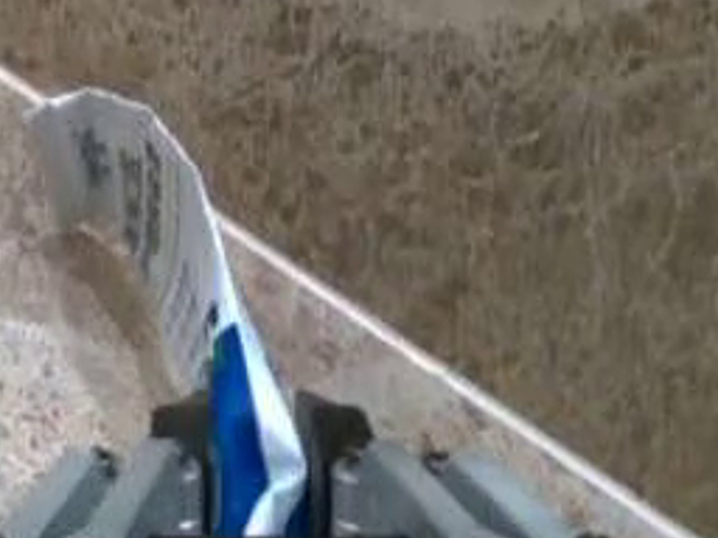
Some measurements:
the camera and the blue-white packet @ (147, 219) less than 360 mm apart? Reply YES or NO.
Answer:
YES.
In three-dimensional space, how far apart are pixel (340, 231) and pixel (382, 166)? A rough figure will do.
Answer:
20 mm.
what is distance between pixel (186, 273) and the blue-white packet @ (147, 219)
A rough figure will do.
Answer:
22 mm.
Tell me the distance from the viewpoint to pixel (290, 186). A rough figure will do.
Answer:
269 mm.
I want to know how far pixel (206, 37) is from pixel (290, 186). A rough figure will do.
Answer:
41 mm.
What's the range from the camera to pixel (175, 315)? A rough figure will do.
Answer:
233 mm.
